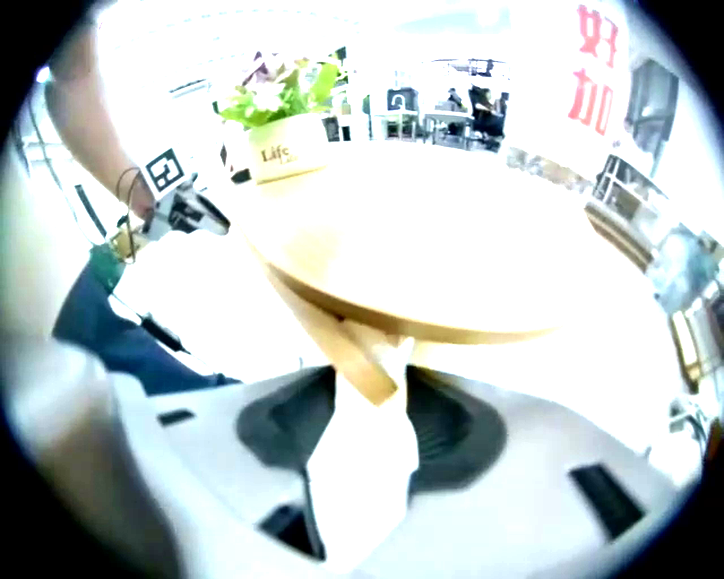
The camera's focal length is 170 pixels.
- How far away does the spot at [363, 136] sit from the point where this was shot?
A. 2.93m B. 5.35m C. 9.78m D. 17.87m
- A
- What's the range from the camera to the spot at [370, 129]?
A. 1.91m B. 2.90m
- B
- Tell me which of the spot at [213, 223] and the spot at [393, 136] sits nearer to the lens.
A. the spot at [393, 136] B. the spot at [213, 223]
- B
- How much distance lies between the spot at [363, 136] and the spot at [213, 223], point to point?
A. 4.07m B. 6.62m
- A
